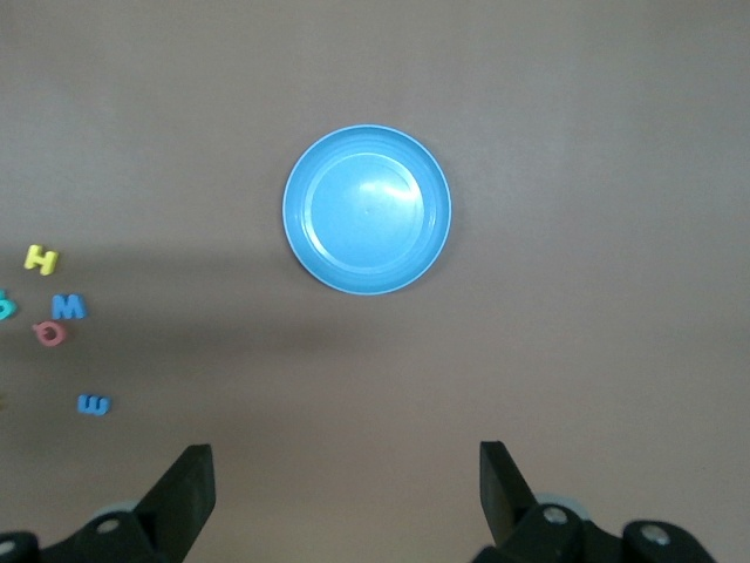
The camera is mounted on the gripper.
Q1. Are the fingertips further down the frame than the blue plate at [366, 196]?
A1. yes

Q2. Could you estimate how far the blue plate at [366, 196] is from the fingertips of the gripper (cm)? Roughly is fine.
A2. 42

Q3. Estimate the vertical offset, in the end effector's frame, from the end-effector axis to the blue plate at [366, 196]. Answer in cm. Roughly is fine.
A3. up by 12

